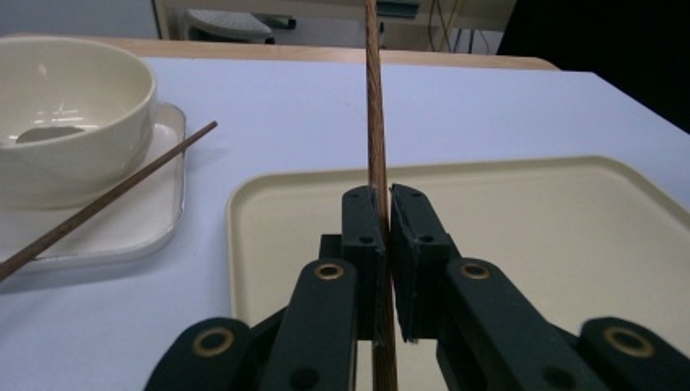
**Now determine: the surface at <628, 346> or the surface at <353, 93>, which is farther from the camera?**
the surface at <353, 93>

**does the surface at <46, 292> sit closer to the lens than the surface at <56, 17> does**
yes

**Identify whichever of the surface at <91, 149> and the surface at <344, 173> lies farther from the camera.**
the surface at <344, 173>

